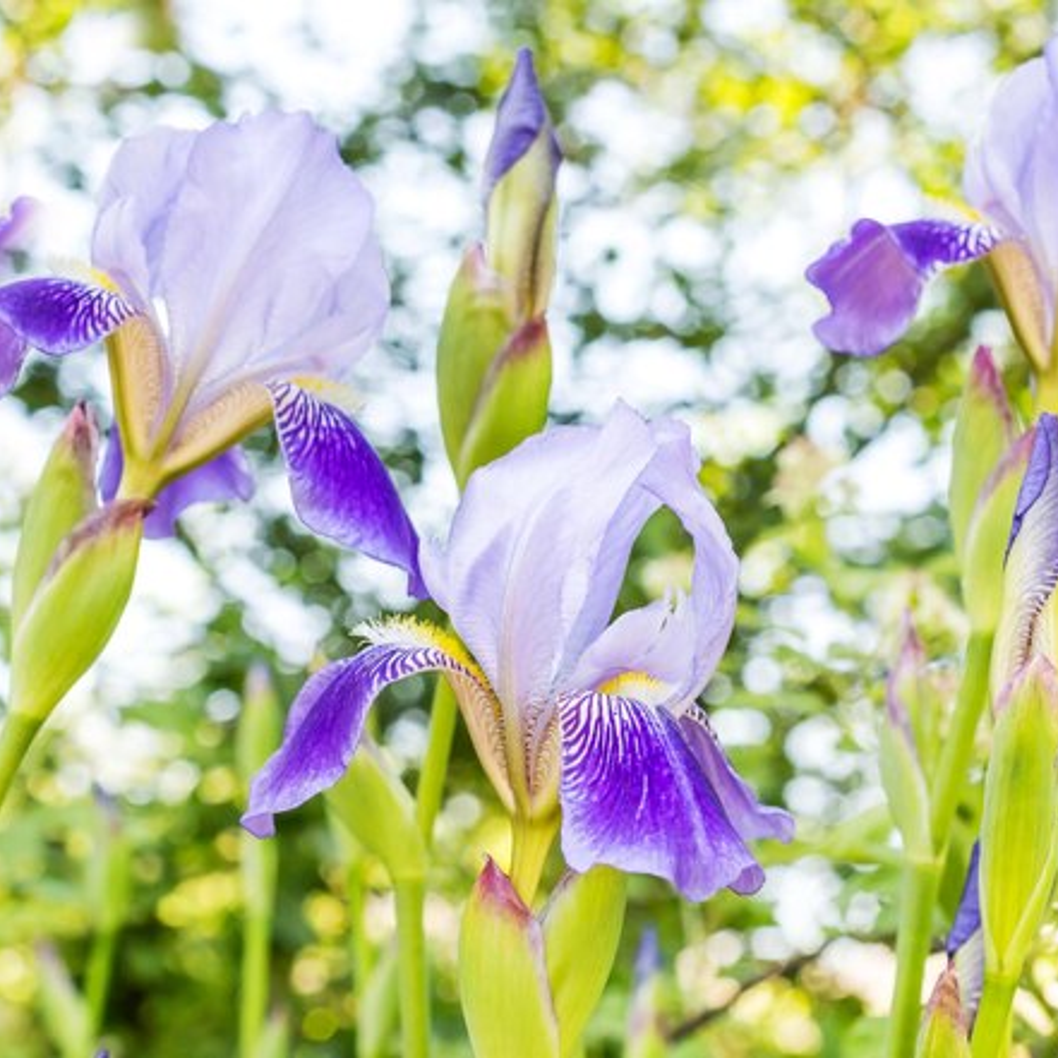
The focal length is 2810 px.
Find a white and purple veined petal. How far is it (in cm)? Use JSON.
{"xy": [344, 716], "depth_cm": 44.2}
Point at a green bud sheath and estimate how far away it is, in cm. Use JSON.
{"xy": [1020, 814], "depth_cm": 45.4}
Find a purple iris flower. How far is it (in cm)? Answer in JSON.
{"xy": [567, 660], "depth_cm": 45.0}
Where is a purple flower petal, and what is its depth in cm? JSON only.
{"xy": [245, 250], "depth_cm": 49.7}
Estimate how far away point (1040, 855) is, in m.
0.457
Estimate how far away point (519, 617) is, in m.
0.447
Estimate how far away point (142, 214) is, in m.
0.501
